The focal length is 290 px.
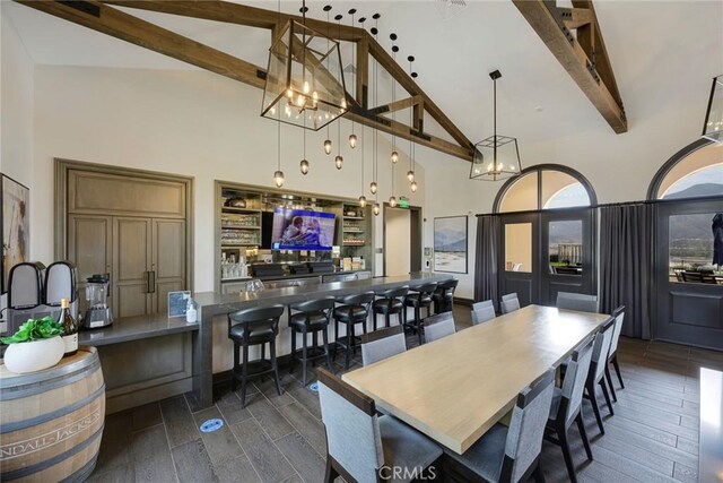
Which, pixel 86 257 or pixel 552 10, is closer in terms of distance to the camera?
pixel 552 10

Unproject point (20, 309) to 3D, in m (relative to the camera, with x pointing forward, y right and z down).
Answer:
(1.92, -2.22, 0.44)

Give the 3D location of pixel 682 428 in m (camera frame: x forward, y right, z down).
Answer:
(2.44, 2.66, 1.54)

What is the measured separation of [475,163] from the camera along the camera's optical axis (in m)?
4.37

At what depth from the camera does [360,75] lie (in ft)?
14.8

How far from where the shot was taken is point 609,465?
6.73ft

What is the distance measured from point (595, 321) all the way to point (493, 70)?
12.5 feet

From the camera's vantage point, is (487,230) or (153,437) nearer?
(153,437)

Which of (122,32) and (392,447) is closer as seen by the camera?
(392,447)

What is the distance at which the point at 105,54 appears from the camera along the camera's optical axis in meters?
3.48

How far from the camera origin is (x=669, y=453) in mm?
2160

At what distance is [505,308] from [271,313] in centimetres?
271

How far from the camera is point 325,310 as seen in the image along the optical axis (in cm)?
346

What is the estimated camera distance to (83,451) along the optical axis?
1.64m

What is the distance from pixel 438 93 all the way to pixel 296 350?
5.01 m

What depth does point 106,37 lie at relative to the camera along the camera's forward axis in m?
3.19

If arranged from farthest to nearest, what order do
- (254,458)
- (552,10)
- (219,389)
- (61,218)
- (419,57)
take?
(419,57)
(61,218)
(219,389)
(552,10)
(254,458)

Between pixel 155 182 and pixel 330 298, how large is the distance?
3.15m

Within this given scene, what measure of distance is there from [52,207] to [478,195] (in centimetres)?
734

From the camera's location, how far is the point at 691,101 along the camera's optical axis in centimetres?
429

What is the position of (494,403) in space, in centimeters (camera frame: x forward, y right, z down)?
(149, 67, 82)

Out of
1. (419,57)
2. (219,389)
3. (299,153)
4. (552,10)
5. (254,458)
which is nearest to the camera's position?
(254,458)

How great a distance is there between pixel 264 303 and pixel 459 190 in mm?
5809
